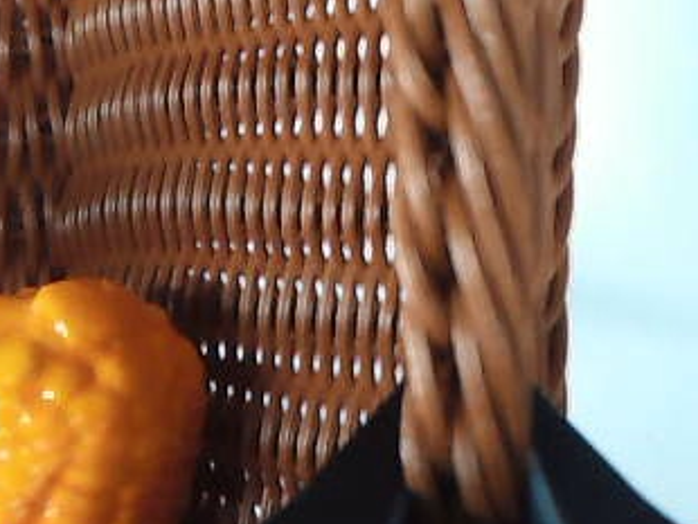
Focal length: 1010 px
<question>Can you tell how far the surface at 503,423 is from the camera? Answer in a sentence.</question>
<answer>From where the picture was taken, the surface at 503,423 is about 10.5 centimetres away.</answer>
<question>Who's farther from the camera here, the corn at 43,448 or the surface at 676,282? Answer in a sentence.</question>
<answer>Checking the corn at 43,448 against the surface at 676,282, the farther from the camera turns out to be the surface at 676,282.</answer>
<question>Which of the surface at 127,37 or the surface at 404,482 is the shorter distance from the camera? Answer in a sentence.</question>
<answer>Comparing the surface at 127,37 and the surface at 404,482, the smaller distance from the camera belongs to the surface at 404,482.</answer>
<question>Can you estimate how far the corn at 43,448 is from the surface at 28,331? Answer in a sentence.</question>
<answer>In the real scene, the surface at 28,331 and the corn at 43,448 are separated by 2.1 centimetres, point to point.</answer>
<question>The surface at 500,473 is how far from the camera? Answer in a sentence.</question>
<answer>The z-distance from the camera to the surface at 500,473 is 10.4 centimetres.</answer>
